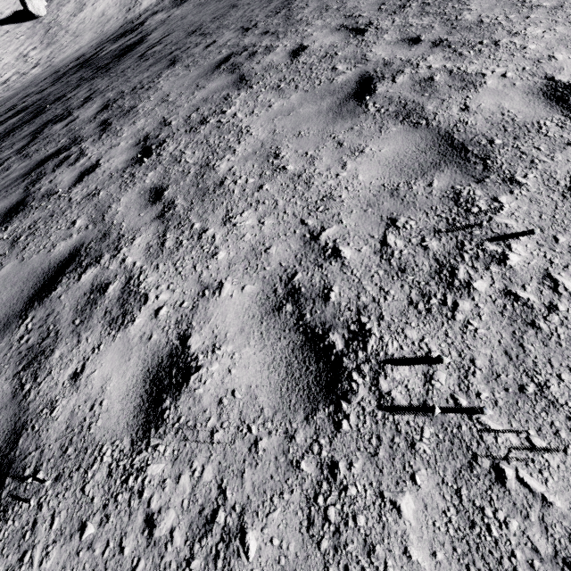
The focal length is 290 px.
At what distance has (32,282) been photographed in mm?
2902

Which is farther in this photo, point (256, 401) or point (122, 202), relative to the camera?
point (122, 202)

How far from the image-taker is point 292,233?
2.40m

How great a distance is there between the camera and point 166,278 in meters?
2.45

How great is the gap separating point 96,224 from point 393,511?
12.3ft

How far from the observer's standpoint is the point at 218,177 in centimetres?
318

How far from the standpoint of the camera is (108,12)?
28.0 m

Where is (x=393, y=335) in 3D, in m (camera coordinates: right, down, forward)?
(0.64, 0.30, 1.71)

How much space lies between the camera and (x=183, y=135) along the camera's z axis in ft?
13.7

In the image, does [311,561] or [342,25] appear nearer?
[311,561]

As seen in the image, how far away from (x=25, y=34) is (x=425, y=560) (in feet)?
155

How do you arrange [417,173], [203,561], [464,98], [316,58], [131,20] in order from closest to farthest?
[203,561], [417,173], [464,98], [316,58], [131,20]

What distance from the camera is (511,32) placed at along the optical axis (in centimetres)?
345

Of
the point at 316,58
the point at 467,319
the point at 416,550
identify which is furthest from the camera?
the point at 316,58

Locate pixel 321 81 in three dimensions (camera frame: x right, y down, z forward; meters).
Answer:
(0.51, -2.85, 3.99)

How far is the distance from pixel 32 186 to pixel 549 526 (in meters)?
6.78

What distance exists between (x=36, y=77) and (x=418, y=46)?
3200cm

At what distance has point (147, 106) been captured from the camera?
562cm

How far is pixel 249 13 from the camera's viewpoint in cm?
880

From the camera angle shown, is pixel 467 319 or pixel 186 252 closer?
pixel 467 319

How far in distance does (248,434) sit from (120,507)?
77 cm

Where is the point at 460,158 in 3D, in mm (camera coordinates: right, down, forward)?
(1491, -1081, 2428)

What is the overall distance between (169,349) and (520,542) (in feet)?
6.72
